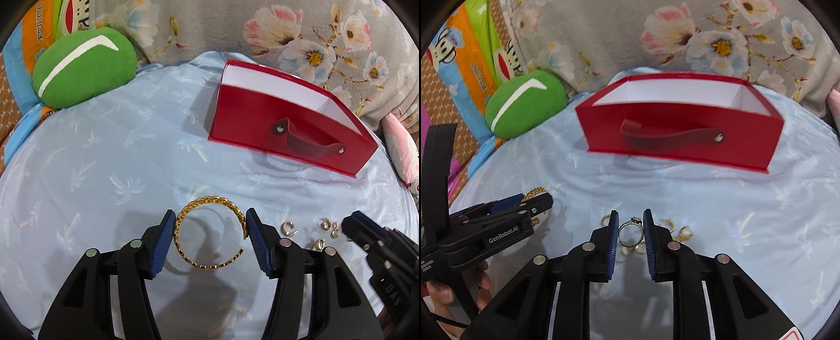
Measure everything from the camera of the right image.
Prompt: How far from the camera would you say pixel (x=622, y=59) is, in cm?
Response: 46.0cm

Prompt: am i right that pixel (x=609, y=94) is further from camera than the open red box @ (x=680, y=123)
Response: yep

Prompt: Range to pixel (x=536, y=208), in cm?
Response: 14.5cm

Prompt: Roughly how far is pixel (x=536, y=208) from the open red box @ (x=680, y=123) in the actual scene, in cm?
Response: 20.1cm

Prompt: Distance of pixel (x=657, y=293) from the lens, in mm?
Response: 118mm

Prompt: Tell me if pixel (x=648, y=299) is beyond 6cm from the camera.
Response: yep

